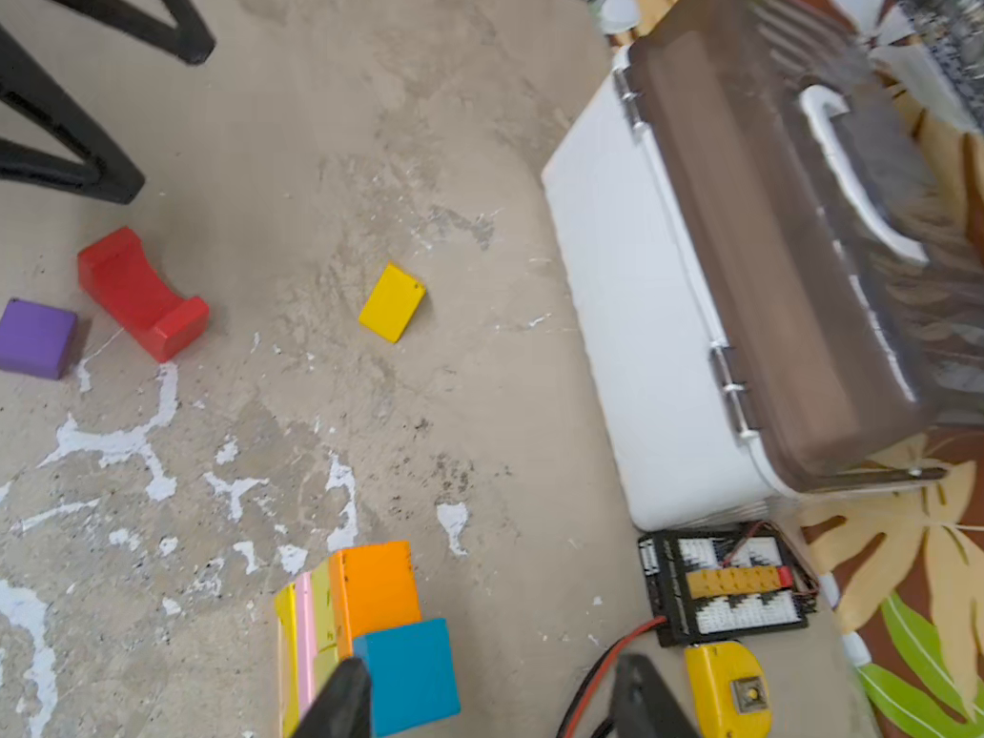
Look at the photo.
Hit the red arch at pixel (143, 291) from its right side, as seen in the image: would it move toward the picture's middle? no
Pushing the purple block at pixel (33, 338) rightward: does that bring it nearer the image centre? yes
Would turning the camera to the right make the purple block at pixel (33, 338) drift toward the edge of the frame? yes
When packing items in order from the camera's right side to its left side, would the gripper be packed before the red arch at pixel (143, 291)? yes
